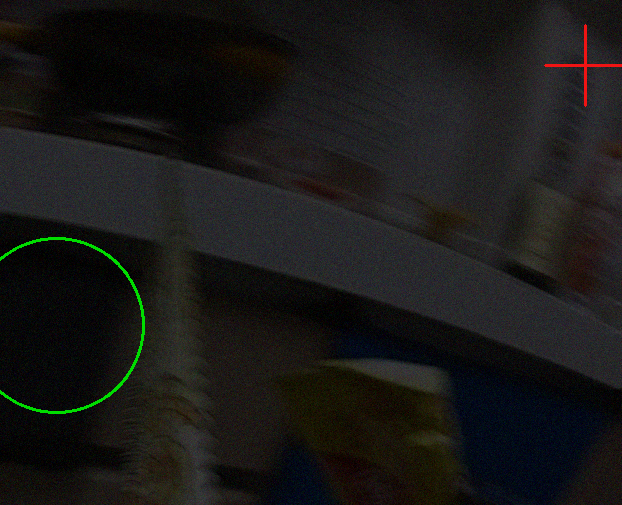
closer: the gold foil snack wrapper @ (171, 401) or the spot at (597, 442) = gold foil snack wrapper @ (171, 401)
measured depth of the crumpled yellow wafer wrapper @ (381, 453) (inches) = 8.0
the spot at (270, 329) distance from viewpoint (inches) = 15.1
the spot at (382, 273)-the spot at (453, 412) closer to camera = spot at (382, 273)
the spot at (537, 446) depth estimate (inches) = 19.5
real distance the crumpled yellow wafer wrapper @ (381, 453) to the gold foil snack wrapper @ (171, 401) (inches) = 5.3
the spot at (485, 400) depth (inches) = 18.1
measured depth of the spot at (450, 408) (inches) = 17.6
